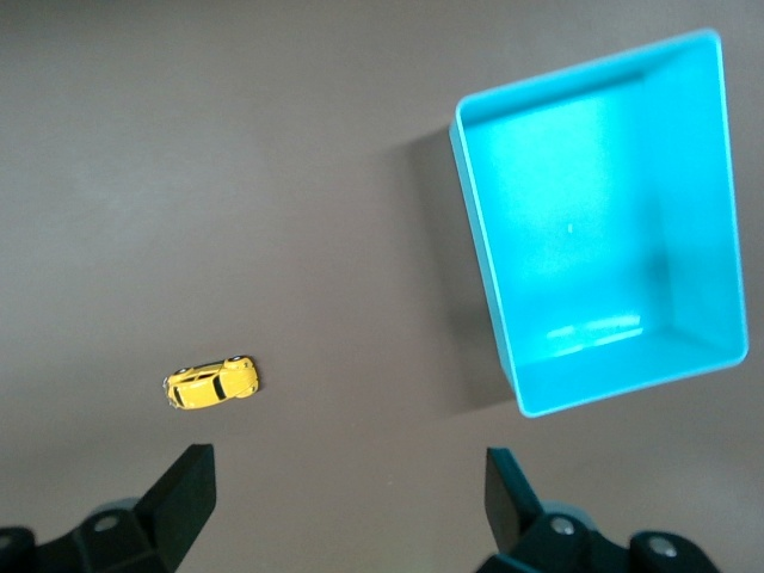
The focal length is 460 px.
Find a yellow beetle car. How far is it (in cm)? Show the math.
Pixel: (208, 384)
Edge pixels: (166, 394), (257, 373)
Apparent size = sqrt((257 - 166)^2 + (394 - 373)^2) = 93 px
Real size ≈ 11.0 cm
Distance from the camera = focal length * real size / apparent size = 460 * 11.0 / 93 = 54.4 cm
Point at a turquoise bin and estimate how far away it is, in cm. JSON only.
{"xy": [595, 164], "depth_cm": 52.3}
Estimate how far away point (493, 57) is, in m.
0.495
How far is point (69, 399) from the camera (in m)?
0.565
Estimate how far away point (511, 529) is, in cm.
11.8
